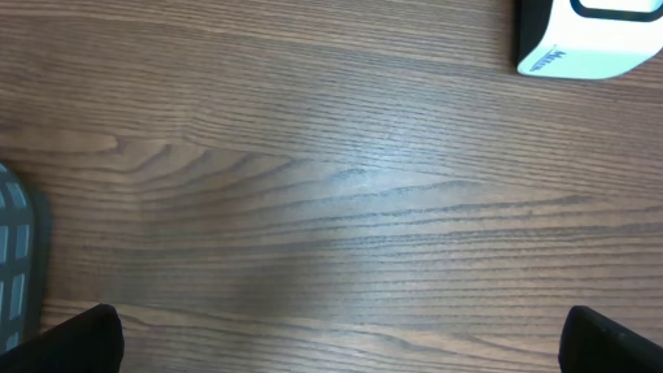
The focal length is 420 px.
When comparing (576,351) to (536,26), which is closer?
(576,351)

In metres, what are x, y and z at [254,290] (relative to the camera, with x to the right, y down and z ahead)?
(-0.058, 0.079, 0.321)

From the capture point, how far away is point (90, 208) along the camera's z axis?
0.313m

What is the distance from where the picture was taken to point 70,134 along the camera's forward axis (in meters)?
0.314

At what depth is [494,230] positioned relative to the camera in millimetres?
336

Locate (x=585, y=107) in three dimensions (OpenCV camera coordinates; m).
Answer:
(0.211, -0.066, 0.345)

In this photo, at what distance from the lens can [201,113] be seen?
32.2cm

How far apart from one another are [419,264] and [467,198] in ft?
0.213

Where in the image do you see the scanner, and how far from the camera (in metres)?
(605, 4), 0.276 metres

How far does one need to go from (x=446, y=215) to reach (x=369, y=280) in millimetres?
80

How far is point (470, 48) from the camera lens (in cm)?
33.9

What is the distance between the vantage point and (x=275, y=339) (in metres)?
0.321

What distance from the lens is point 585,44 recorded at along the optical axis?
284 millimetres

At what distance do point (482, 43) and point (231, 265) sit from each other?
26.6cm

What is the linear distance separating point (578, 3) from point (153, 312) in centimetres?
36.9

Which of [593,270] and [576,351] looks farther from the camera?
[593,270]

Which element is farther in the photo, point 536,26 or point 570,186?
point 570,186

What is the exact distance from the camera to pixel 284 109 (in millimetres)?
327
